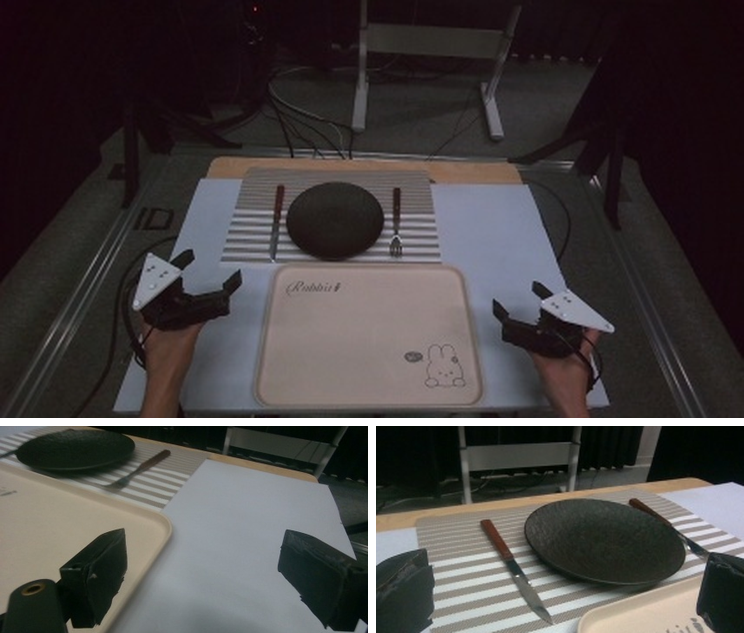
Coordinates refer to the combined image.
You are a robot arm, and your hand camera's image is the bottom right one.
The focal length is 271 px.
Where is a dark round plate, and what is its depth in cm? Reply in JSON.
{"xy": [603, 538], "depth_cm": 37.8}
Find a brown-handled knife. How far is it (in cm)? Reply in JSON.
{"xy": [514, 568], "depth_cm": 31.7}
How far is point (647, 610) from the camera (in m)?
0.277
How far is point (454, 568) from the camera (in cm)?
31.8
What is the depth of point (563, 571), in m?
0.294
